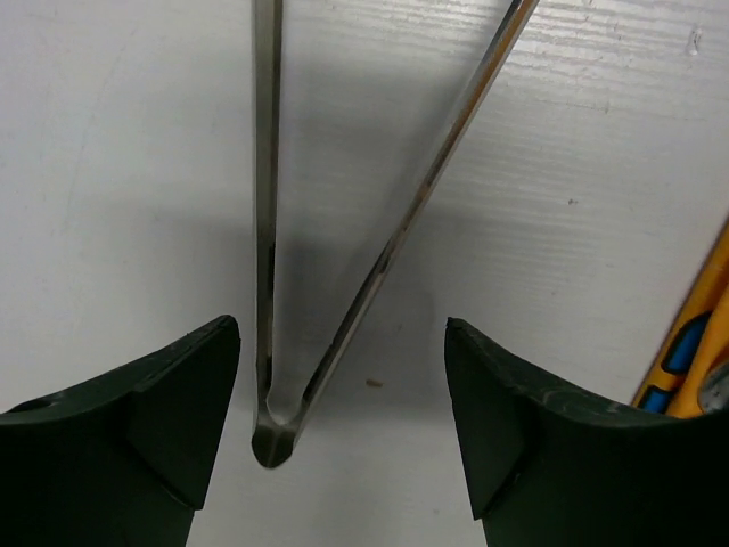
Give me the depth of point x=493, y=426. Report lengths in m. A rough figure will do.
The depth is 0.09 m.
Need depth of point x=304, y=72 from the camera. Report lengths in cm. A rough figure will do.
14 cm or so.
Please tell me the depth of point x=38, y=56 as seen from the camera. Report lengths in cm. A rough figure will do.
15 cm.
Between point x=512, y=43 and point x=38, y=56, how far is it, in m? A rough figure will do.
They're about 0.15 m apart.
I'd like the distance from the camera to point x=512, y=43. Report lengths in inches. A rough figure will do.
5 in, roughly.
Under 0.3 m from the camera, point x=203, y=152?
Yes
